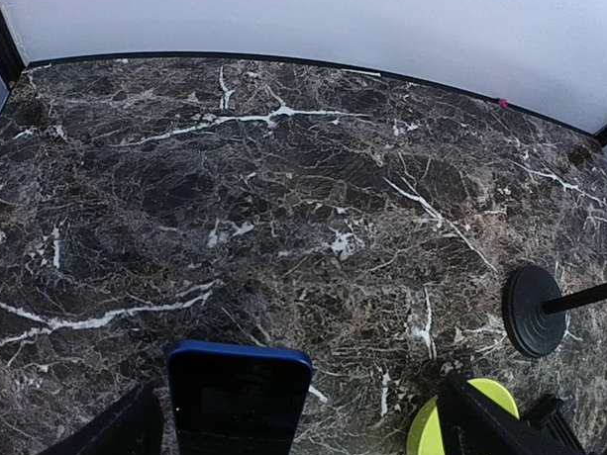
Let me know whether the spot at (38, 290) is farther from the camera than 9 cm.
yes

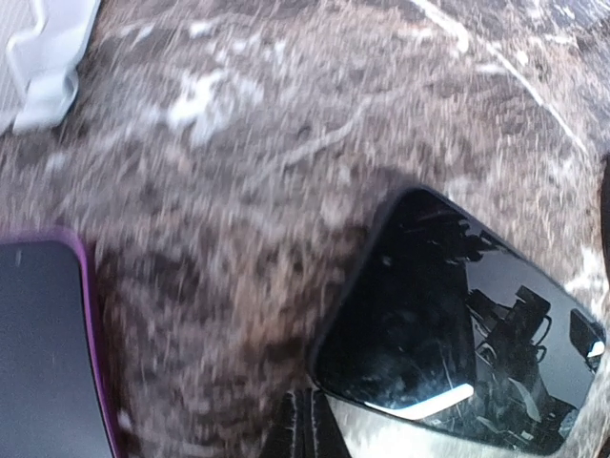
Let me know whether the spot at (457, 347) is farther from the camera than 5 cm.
yes

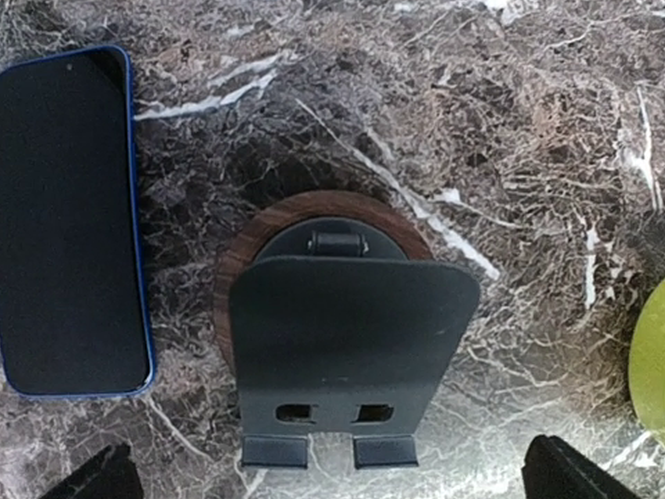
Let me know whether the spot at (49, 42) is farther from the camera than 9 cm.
yes

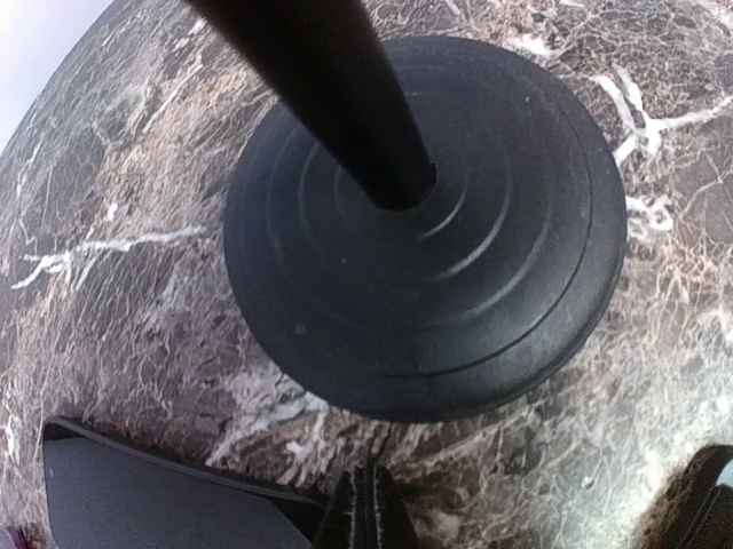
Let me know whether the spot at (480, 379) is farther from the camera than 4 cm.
yes

